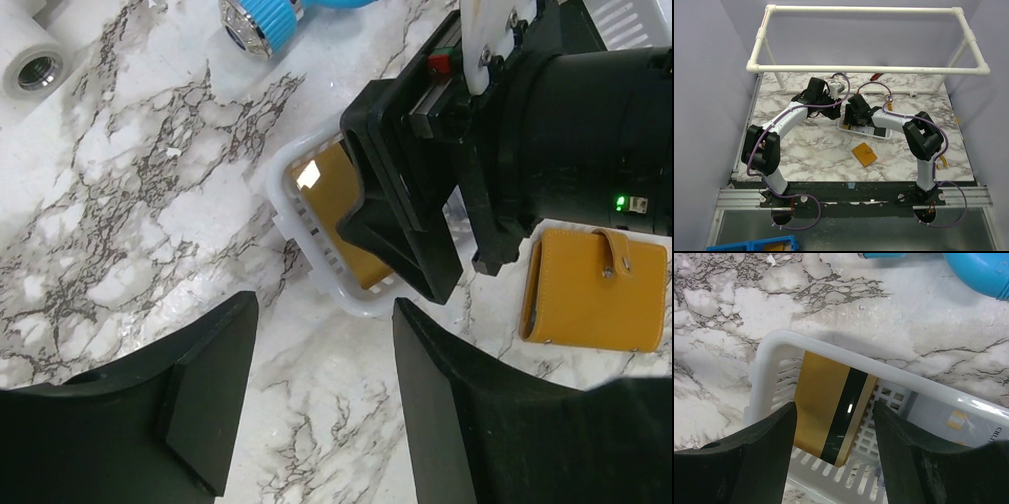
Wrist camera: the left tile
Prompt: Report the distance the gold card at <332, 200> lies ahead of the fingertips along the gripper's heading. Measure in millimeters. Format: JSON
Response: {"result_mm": 104}

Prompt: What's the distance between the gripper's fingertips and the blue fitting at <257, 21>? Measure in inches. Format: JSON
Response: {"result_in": 6.1}

